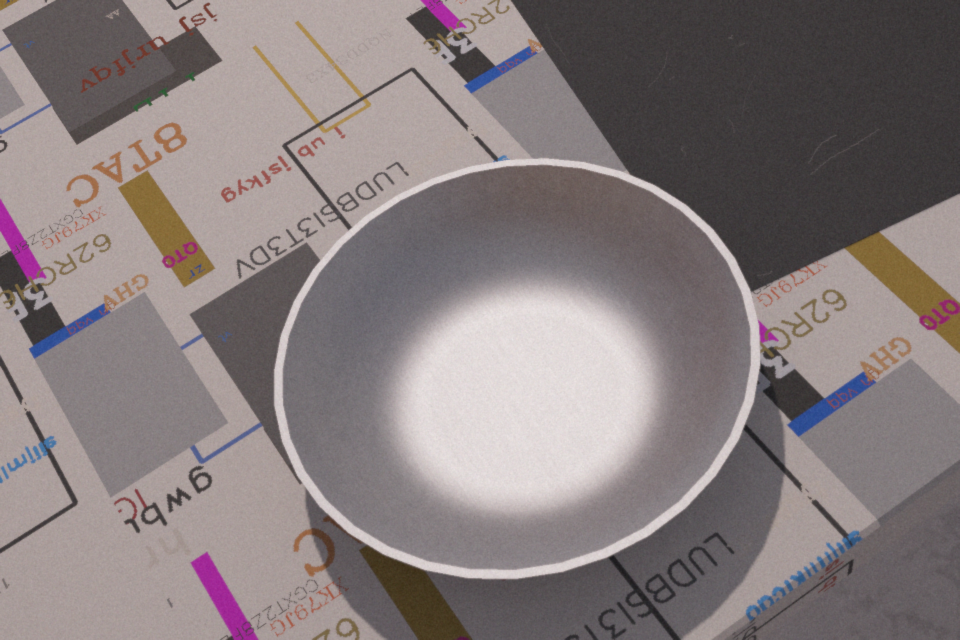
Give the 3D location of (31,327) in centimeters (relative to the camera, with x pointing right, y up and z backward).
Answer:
(-18.9, -0.3, -57.8)

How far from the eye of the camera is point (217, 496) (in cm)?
51.9

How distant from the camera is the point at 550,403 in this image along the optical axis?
51.2 cm

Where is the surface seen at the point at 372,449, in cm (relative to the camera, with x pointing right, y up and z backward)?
(-4.0, -4.8, -50.6)

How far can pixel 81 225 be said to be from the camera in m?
0.605

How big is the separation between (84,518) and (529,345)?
0.182 meters

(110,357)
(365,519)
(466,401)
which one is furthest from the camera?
(110,357)

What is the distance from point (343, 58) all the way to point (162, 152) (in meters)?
0.093

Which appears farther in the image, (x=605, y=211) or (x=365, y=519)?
(x=605, y=211)

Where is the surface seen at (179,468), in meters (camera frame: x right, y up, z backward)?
(-0.116, -0.057, -0.528)

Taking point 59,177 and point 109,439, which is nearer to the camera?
point 109,439

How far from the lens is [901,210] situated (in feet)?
1.763

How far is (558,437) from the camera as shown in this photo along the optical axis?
1.654 ft

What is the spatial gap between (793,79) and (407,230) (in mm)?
180

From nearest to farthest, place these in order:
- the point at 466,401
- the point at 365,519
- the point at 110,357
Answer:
the point at 365,519 < the point at 466,401 < the point at 110,357

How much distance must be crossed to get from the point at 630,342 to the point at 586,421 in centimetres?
3.7

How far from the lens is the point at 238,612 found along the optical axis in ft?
1.612

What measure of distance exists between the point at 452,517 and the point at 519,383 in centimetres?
6.1

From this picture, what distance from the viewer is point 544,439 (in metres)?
0.504

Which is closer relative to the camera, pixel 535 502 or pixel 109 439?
pixel 535 502

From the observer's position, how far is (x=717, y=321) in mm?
498

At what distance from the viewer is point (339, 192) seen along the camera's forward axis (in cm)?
59.1

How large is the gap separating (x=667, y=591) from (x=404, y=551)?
3.61 inches
